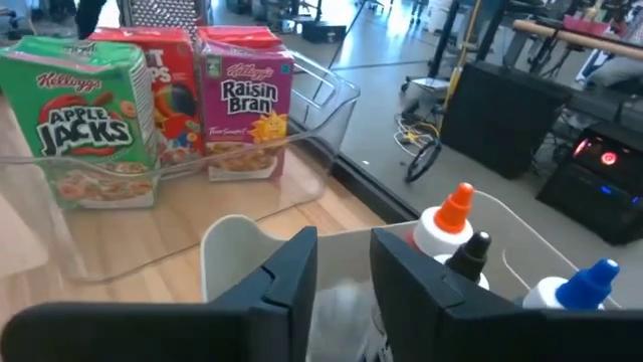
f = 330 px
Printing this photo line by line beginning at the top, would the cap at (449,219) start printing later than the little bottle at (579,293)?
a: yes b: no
b
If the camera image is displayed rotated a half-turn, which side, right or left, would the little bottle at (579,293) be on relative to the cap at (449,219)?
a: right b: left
b
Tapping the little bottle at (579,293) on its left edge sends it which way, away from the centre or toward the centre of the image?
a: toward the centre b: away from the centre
b
